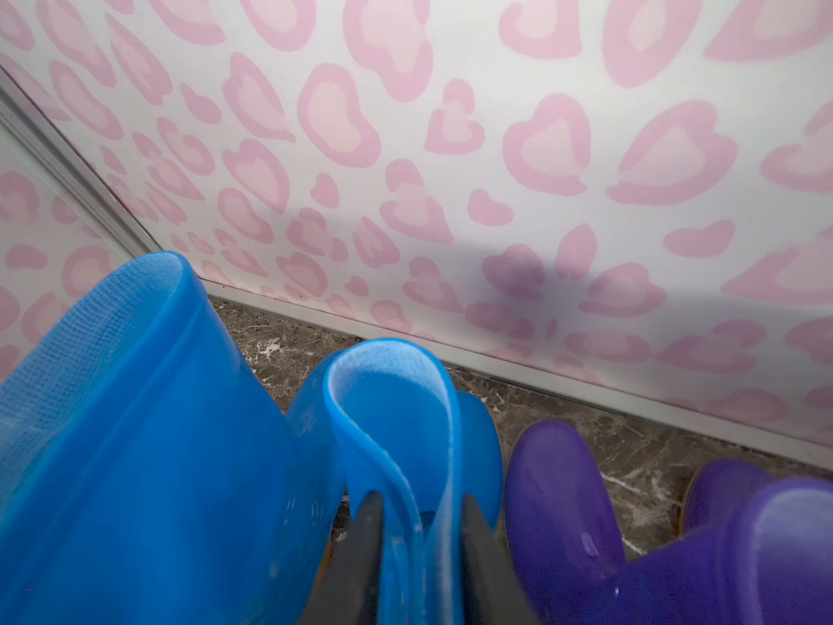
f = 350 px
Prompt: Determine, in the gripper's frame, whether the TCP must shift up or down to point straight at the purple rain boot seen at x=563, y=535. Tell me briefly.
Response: It's down in the gripper's frame.

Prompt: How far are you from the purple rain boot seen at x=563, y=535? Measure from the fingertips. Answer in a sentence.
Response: The separation between the fingertips and the purple rain boot seen at x=563, y=535 measures 22.4 cm.

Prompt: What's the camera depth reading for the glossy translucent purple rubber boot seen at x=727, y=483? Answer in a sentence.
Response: Along the camera's viewing axis, the glossy translucent purple rubber boot seen at x=727, y=483 is 28.0 cm out.

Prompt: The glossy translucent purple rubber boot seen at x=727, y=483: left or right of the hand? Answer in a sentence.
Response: Aligning the TCP with the glossy translucent purple rubber boot seen at x=727, y=483 requires a shift to the right.

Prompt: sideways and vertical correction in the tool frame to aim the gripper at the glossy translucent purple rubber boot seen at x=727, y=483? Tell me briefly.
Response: Go 24.8 cm right and 15.0 cm down.

